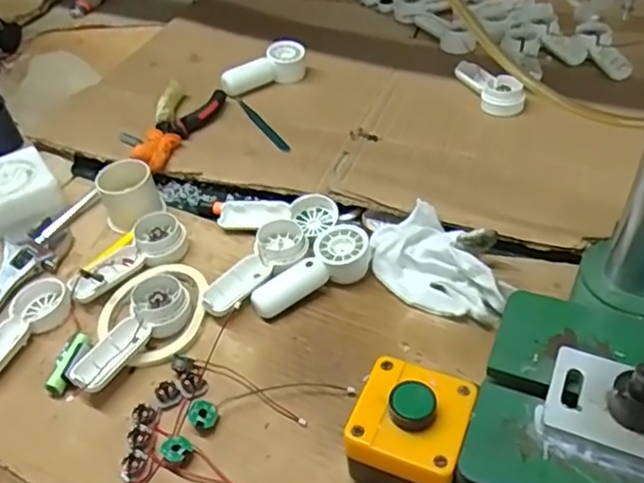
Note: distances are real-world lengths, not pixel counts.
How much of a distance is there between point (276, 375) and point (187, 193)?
0.847 ft

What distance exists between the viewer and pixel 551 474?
35.3cm

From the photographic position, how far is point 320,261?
1.750 ft

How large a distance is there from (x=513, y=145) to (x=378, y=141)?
5.58 inches

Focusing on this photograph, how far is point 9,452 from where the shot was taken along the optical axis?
0.45 metres

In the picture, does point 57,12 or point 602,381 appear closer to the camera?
point 602,381

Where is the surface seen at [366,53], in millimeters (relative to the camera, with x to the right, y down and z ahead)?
(64, -270, 906)

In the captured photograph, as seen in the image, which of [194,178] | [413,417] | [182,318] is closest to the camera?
[413,417]

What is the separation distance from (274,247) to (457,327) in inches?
6.72

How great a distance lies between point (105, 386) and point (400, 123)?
41.4 cm

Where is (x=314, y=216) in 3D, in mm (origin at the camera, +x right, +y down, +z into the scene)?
(-7, -24, 610)

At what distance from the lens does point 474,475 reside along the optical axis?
0.36 m

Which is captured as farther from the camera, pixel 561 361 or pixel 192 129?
pixel 192 129

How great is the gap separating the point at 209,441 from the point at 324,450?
0.272 ft

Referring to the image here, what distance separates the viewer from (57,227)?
0.62 meters

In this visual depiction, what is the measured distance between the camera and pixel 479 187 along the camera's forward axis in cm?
61.0

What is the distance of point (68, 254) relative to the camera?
1.951 ft

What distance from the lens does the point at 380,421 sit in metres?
0.39

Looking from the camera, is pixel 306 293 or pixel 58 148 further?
pixel 58 148

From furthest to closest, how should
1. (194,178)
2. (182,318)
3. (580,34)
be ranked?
(580,34) > (194,178) > (182,318)

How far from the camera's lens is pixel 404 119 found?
0.71 metres

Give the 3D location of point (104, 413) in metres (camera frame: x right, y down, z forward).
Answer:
(-0.161, 0.127, 0.467)

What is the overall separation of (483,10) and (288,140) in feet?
1.24
